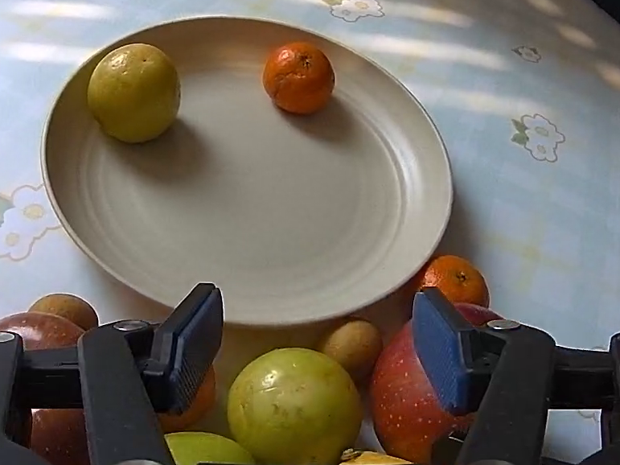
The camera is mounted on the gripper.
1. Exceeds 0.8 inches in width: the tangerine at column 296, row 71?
Yes
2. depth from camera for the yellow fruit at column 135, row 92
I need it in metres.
0.270
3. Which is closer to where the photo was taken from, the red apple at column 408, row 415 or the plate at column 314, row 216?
red apple
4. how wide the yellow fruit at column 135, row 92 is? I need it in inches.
1.8
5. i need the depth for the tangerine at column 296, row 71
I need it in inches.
12.4
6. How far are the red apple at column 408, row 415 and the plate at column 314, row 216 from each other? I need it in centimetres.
12.9
